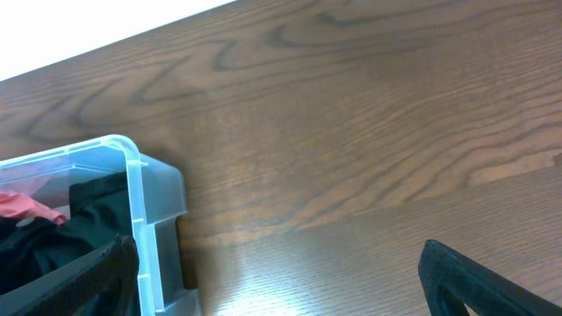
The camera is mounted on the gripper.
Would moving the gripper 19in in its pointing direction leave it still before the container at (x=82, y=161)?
no
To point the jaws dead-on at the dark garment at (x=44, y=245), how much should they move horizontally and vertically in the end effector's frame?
left 11.3in, down 6.7in
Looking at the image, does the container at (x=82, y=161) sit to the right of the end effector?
no
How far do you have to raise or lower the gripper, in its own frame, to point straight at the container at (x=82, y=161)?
down 2.5in
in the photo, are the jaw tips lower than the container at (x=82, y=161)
yes
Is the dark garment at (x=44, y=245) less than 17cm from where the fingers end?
no
